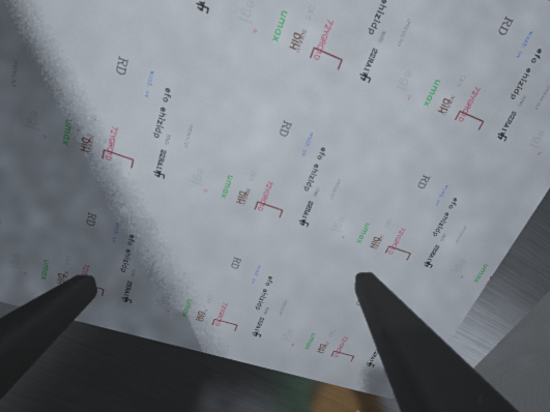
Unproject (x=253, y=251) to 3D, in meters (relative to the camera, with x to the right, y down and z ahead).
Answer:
(-0.010, 0.022, 0.146)

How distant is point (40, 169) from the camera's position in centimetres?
13.2

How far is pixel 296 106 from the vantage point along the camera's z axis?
124 millimetres

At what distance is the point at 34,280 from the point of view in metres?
0.149

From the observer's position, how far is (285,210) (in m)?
0.139

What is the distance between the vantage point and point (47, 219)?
0.139 meters

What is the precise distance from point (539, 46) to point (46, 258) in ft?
0.777

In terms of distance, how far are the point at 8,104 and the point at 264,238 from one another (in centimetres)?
11.8

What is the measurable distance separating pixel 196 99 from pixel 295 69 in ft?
0.140

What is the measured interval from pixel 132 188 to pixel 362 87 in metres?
0.109

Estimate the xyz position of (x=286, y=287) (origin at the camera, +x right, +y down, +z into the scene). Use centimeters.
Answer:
(0.6, 4.2, 15.3)

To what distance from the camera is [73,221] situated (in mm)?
140

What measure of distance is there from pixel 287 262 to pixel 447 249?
0.081 m

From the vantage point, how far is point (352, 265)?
149mm

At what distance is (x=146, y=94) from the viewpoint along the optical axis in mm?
122

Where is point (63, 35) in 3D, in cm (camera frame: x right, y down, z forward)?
(-8.0, -6.5, 11.5)

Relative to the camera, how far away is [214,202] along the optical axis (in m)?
0.137

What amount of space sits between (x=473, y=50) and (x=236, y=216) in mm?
123
